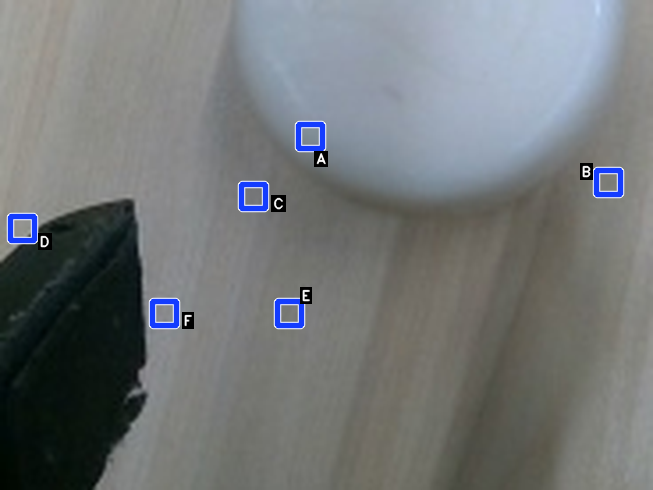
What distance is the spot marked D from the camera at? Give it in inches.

6.8

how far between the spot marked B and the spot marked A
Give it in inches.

2.5

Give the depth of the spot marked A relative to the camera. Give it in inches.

4.9

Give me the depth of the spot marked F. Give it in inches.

6.5

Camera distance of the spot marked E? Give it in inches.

6.3

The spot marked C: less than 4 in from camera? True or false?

false

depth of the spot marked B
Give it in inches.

5.8

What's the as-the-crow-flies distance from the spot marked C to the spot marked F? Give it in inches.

1.2

